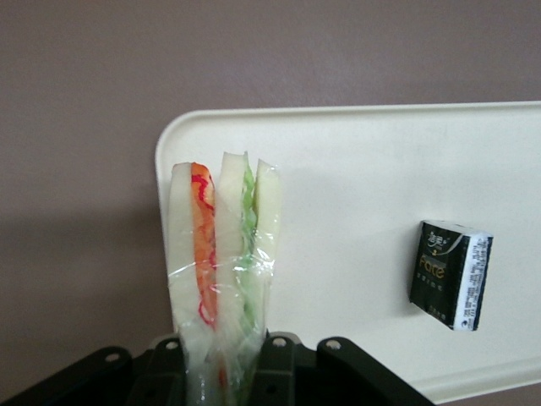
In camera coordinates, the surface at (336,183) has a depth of twenty-six centimetres.
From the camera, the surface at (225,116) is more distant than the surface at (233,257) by eleven centimetres.
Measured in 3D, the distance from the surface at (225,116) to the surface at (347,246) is fourteen centimetres.
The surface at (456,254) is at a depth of twenty-three centimetres.
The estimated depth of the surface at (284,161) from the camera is twenty-five centimetres.
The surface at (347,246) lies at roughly twenty-seven centimetres from the camera.
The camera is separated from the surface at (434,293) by twenty-six centimetres.
